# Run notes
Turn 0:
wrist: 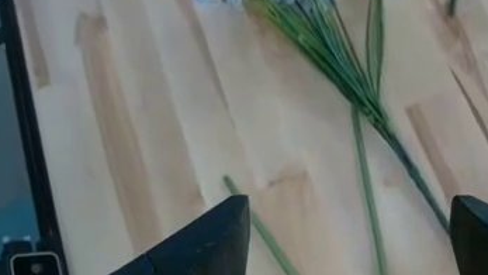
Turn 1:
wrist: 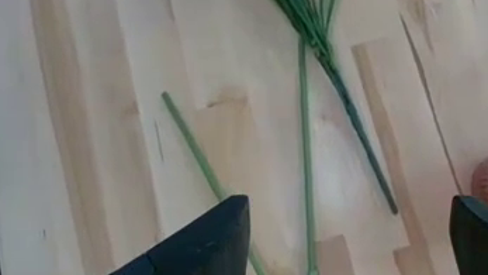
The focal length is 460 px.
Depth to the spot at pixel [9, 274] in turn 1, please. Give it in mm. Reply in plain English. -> I'd estimate 398 mm.
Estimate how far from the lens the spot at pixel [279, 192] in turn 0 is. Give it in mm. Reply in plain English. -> Around 361 mm.
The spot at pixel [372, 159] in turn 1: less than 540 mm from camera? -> Yes.
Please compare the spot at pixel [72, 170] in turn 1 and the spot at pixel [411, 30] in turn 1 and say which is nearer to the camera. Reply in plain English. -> The spot at pixel [411, 30] in turn 1 is in front.
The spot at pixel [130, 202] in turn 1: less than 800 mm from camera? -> Yes.
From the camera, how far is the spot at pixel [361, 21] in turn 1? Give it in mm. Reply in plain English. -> The camera is 347 mm from the spot at pixel [361, 21] in turn 1.
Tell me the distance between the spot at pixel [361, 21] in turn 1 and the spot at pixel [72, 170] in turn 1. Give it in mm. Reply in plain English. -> It comes to 261 mm.
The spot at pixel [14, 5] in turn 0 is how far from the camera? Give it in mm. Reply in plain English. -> 529 mm, roughly.
